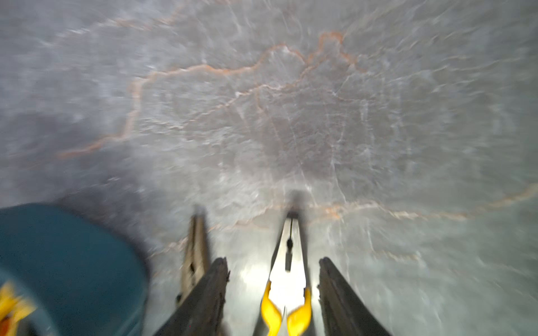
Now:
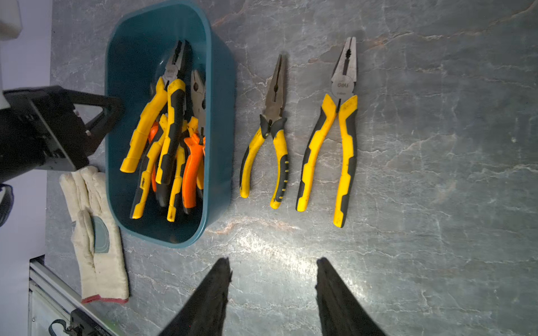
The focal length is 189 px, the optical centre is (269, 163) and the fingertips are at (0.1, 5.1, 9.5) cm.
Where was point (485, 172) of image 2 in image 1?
out of view
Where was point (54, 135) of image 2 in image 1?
out of view
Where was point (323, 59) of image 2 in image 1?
[257, 223]
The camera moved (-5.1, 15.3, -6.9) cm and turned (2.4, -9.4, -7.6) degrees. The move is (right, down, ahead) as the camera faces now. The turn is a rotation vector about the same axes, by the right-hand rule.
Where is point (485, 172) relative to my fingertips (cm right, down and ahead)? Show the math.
Match in image 1: out of view, so can't triangulate
Estimated depth ≈ 16.1 cm
Right of the camera = (x - centre x) * depth / focal length = (485 - 269) * 16.1 / 189 = 18.4 cm
Down from the camera = (y - centre y) * depth / focal length = (172 - 163) * 16.1 / 189 = 0.8 cm
From the fingertips = (right, down, depth) - fingertips = (18.4, 0.8, 16.1) - (0.1, 5.1, 9.5) = (18.3, -4.3, 6.6) cm
Is that point where the fingertips would close? no
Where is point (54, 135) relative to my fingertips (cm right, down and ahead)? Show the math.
Match in image 1: out of view, so can't triangulate
Estimated depth ≈ 15.6 cm
Right of the camera ≈ -17.9 cm
Down from the camera ≈ -2.1 cm
From the fingertips = (right, down, depth) - fingertips = (-17.9, -2.1, 15.6) - (0.1, 5.1, 9.5) = (-18.0, -7.2, 6.1) cm
Is that point where the fingertips would close? no
